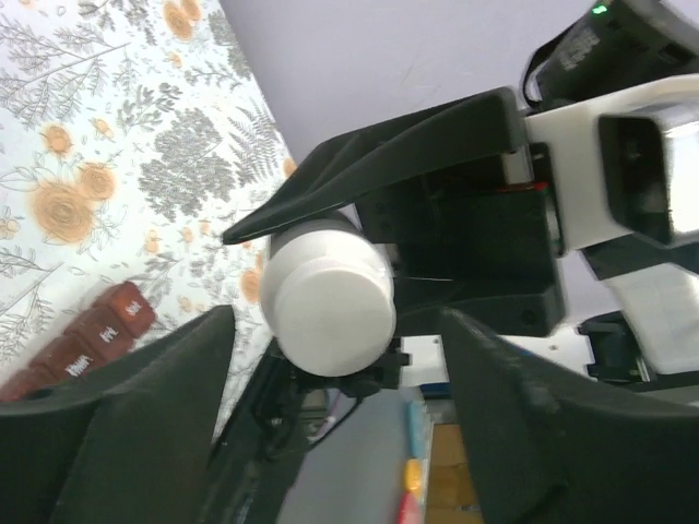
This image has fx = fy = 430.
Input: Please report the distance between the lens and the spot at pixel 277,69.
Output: about 615 millimeters
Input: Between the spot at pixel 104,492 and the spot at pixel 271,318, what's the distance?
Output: about 79 millimeters
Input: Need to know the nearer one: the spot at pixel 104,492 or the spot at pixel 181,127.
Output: the spot at pixel 104,492
